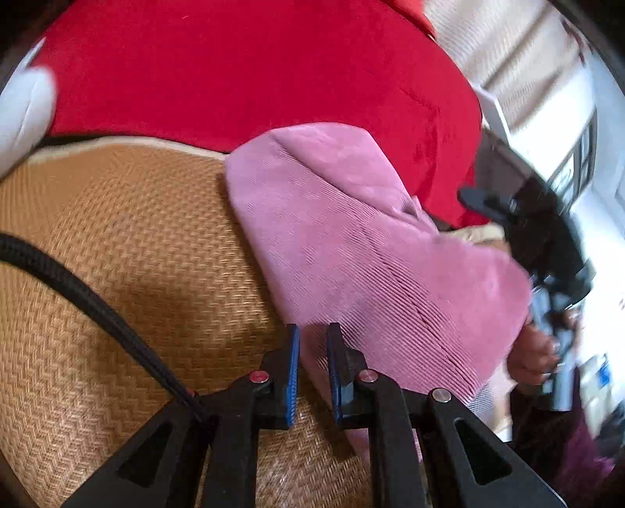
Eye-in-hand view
range to the woven straw mat @ x=117, y=242 (inches) = 6.0
the point at x=166, y=342 / the woven straw mat @ x=117, y=242 distance (inches) = 3.9
the point at x=179, y=119 distance from viewpoint (inches) = 11.2
the point at x=189, y=255 distance from viewpoint (inches) = 7.2
the point at x=204, y=188 depth value (inches) = 9.4
closest to lens, the red blanket @ x=254, y=78 or the pink ribbed garment @ x=352, y=235 = pink ribbed garment
range the pink ribbed garment @ x=352, y=235 to the point at x=179, y=119 (inches) = 13.2
excess range of the point at x=216, y=132 relative to the point at x=404, y=242 (inches) = 6.1
